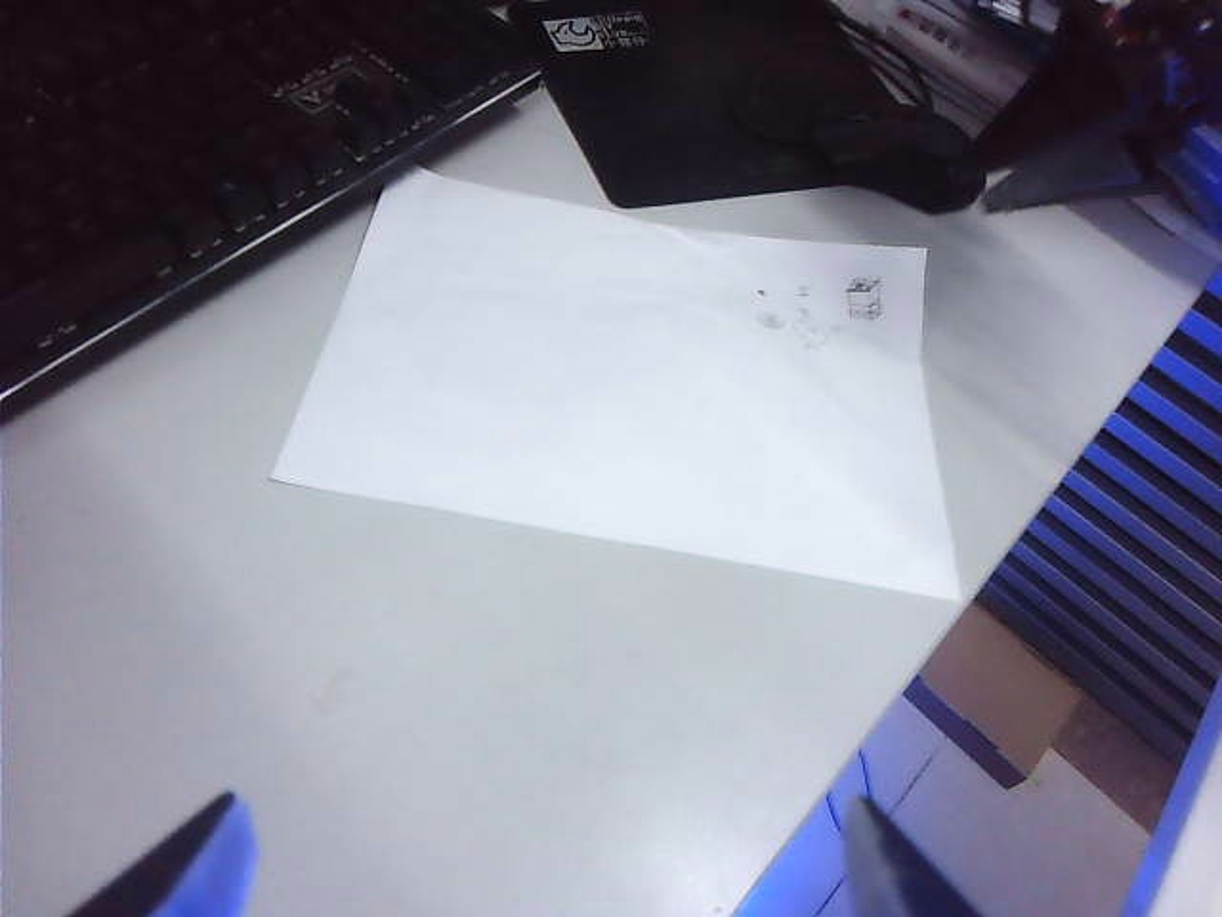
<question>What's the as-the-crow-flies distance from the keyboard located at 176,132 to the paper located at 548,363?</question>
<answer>19.5 centimetres</answer>
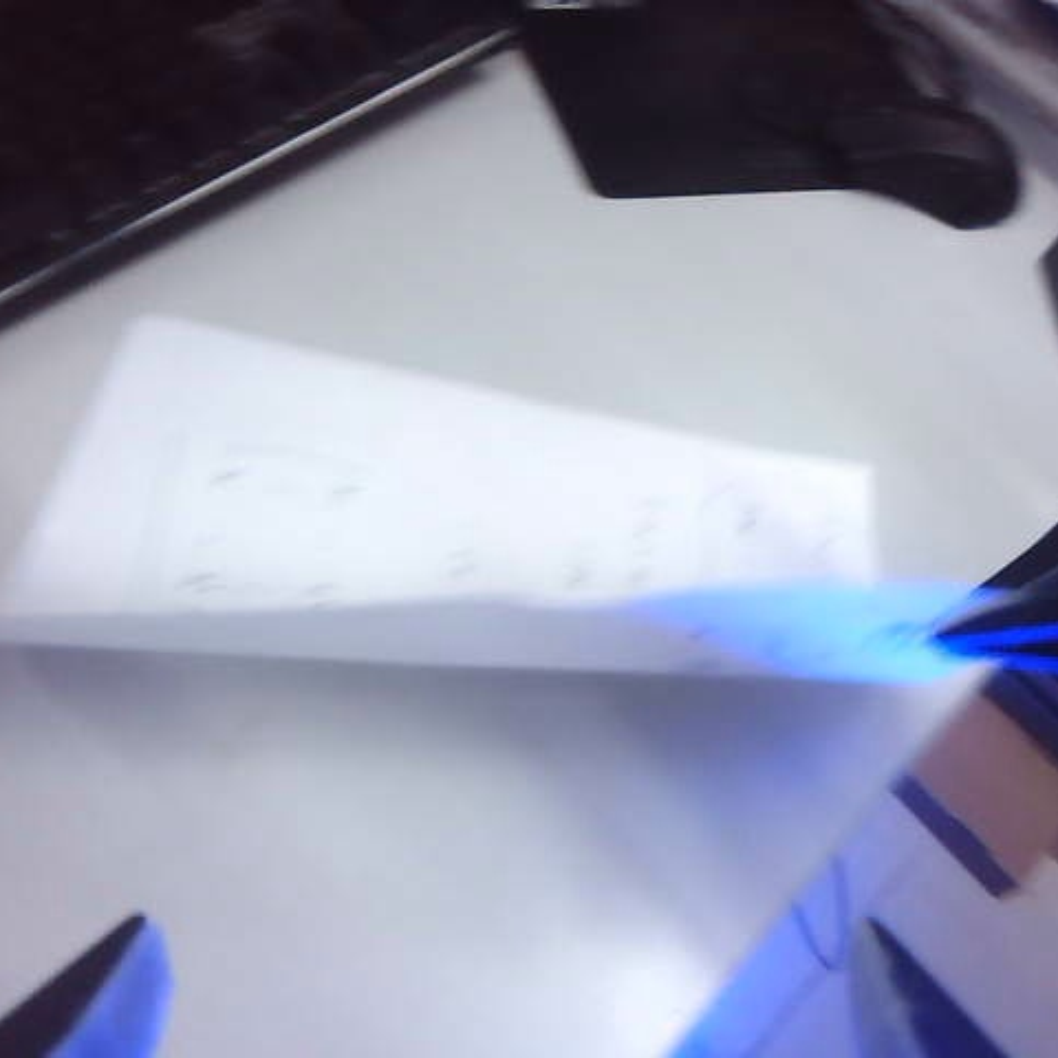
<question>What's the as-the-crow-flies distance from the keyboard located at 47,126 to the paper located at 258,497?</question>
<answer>15.7 centimetres</answer>
